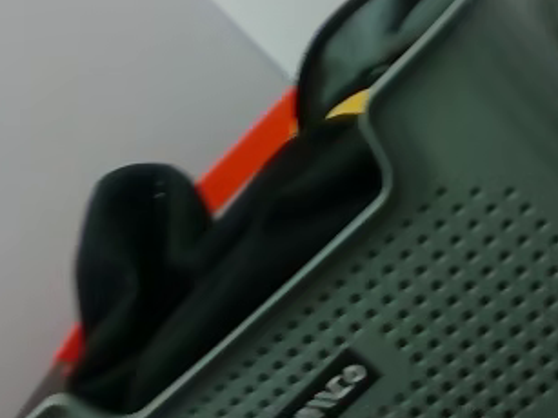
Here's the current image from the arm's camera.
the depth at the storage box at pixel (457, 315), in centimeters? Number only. 49.8
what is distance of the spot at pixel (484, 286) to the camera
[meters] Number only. 0.492
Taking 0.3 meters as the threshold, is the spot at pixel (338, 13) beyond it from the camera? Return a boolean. True
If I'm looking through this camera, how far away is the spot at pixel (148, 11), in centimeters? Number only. 87.1
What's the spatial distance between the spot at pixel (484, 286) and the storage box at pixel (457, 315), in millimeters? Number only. 19
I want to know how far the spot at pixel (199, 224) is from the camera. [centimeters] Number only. 56.8
